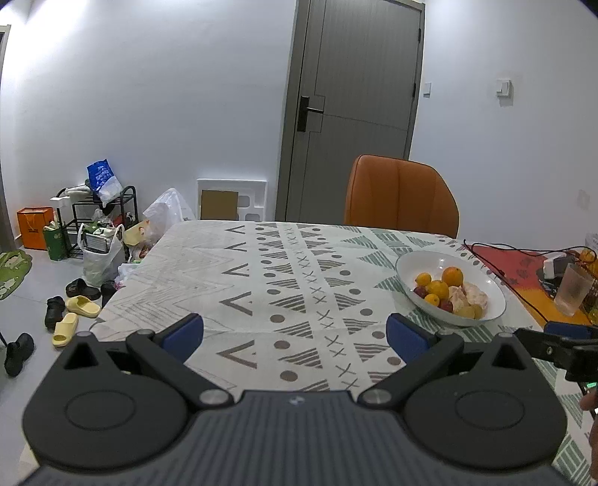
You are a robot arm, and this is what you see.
Operator: Which of point (x=216, y=305) and point (x=421, y=143) is at the greater distance from the camera?
[a] point (x=421, y=143)
[b] point (x=216, y=305)
Robot: a
Operator: Which is nearer to us in this shot, point (x=318, y=339) or point (x=277, y=153)?
[a] point (x=318, y=339)
[b] point (x=277, y=153)
Robot: a
Operator: Work out how far point (x=277, y=153) is from point (x=391, y=277).
[a] 145.3 cm
[b] 39.0 cm
[c] 75.3 cm
[d] 280.3 cm
Robot: a
Operator: Now find how far point (x=216, y=305) is from point (x=421, y=143).
[a] 249.2 cm
[b] 126.6 cm
[c] 177.6 cm
[d] 349.7 cm
Robot: c
Operator: Give me the range from the camera to point (x=154, y=366).
[a] 9.9 cm
[b] 14.6 cm
[c] 21.4 cm
[d] 6.8 cm
Robot: d
Operator: If I'm looking through this camera, how far away is point (x=459, y=244)?
[a] 260.7 cm
[b] 62.2 cm
[c] 127.4 cm
[d] 533.8 cm
Robot: b
Operator: How far off is point (x=391, y=277) from whoever took this picture?
[a] 46.0 cm
[b] 24.4 cm
[c] 13.0 cm
[d] 86.5 cm
Robot: a
